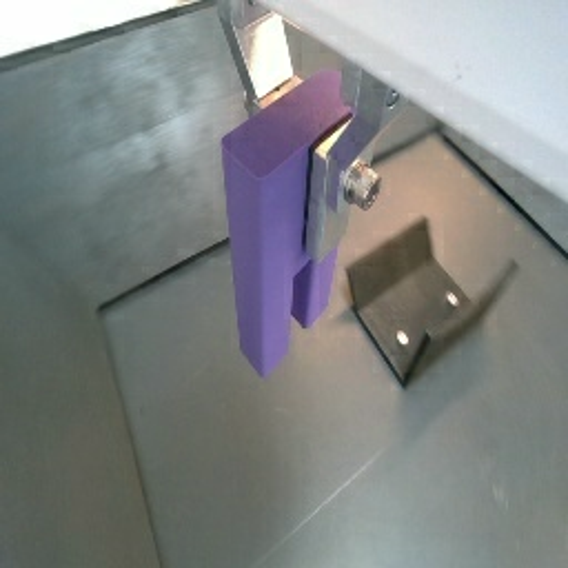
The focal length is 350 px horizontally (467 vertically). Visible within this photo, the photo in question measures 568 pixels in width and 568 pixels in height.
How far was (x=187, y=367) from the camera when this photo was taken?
36.0 cm

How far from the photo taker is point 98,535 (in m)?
0.250

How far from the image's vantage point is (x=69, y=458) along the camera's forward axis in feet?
0.875

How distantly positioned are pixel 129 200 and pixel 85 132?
0.224ft

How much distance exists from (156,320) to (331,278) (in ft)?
0.843

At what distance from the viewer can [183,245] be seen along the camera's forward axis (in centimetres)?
41.3

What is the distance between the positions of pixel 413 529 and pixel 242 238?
10.41 inches

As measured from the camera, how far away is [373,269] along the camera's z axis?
38.6cm

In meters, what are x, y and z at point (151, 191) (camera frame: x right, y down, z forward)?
(-0.143, -0.081, 0.396)

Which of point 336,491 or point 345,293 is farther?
point 345,293

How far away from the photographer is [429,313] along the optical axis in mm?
384

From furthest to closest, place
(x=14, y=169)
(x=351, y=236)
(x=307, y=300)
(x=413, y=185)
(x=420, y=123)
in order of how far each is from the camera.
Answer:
(x=420, y=123) > (x=413, y=185) > (x=351, y=236) > (x=14, y=169) > (x=307, y=300)

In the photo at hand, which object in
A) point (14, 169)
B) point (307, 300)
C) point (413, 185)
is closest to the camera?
point (307, 300)

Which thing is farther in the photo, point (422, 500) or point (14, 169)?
point (14, 169)

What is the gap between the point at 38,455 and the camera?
25.1 cm

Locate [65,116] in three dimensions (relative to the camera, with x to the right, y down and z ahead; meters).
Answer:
(-0.222, -0.134, 0.361)

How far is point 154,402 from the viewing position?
13.45 inches

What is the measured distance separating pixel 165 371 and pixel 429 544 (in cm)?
26.9

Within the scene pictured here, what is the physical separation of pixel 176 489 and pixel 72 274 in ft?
0.679

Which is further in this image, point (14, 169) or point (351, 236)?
point (351, 236)

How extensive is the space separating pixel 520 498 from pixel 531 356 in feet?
0.397

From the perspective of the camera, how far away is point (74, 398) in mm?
298

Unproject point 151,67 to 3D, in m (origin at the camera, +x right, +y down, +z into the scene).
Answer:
(-0.142, -0.186, 0.390)
